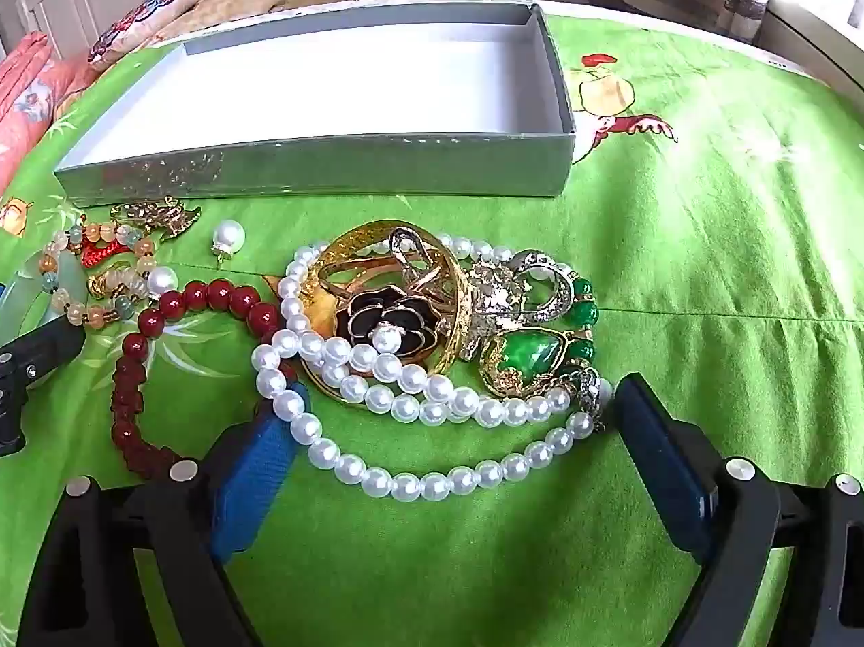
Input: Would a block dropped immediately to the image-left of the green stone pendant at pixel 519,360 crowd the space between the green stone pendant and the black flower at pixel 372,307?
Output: Yes.
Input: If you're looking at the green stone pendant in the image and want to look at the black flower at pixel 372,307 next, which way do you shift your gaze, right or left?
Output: Left.
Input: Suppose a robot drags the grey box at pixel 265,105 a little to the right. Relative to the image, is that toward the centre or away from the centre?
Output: Toward the centre.
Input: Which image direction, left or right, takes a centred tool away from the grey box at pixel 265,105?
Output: Right.
